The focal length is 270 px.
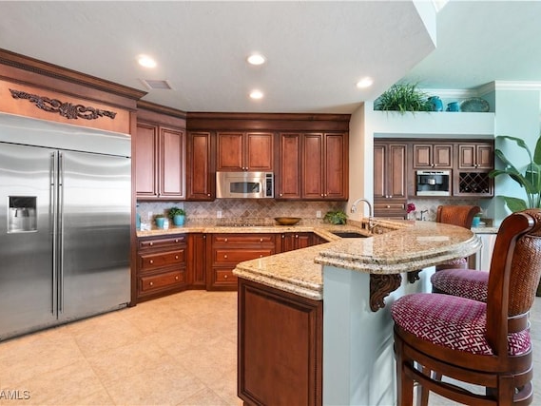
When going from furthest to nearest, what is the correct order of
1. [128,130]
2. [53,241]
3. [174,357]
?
[128,130]
[53,241]
[174,357]

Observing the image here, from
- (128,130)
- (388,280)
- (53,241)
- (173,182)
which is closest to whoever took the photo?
(388,280)

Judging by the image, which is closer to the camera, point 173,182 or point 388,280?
point 388,280

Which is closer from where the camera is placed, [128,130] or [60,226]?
[60,226]

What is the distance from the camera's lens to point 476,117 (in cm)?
406

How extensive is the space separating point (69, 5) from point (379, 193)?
4.09m

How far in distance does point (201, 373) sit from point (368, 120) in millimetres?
3558

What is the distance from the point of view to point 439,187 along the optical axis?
4318 mm

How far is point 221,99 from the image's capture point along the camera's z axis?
3.63m

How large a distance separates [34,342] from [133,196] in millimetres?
1666

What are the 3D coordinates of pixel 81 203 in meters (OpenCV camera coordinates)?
(-2.00, 0.01, 2.86)

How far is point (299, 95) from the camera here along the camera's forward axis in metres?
3.48

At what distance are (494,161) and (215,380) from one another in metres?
4.88

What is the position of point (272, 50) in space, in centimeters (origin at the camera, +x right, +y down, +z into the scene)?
(2, -135, 241)

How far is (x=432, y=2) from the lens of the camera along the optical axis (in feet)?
7.36

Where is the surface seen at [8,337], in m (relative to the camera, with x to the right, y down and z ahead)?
(-2.42, 1.23, 2.49)

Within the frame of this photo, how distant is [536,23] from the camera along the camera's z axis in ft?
9.44

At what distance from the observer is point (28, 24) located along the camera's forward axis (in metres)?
2.06

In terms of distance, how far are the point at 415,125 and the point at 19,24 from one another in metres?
4.46

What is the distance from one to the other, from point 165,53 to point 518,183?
5.03 m

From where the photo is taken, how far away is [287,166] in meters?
4.28

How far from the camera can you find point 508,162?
4036 millimetres
